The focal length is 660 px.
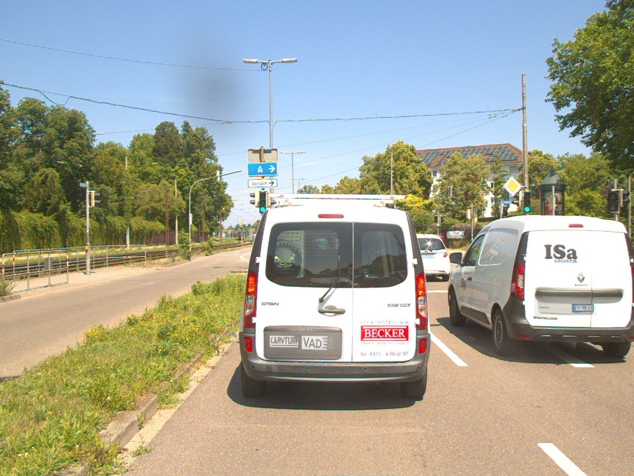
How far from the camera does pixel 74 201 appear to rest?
223ft

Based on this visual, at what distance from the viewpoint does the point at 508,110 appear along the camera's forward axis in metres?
39.5

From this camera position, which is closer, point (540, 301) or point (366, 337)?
point (366, 337)

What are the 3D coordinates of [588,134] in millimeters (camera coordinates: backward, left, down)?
(-41236, -17255, -6264)

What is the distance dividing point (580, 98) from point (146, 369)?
4030cm

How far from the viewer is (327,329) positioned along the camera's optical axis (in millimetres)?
5500

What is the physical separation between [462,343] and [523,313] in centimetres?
165

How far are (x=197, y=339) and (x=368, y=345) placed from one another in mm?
3242

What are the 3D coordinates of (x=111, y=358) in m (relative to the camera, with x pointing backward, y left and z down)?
(-7.20, 2.22, 1.24)

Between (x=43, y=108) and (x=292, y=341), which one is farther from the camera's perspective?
(x=43, y=108)

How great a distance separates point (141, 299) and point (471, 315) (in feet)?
29.0

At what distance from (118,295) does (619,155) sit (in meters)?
32.1

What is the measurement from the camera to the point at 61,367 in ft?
22.2

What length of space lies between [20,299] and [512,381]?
1368 cm

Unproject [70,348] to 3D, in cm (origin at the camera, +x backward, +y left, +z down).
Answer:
(-911, 337, 144)

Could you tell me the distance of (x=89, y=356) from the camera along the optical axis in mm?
7078

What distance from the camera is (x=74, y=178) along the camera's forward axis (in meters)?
68.6

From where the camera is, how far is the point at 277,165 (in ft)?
85.9

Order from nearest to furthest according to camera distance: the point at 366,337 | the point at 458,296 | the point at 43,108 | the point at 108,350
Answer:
the point at 366,337, the point at 108,350, the point at 458,296, the point at 43,108

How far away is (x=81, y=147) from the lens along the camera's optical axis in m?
67.0

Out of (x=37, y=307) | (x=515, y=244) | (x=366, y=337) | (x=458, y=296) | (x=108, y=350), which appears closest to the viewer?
(x=366, y=337)

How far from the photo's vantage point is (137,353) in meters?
6.70

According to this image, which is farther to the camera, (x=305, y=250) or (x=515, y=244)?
(x=515, y=244)
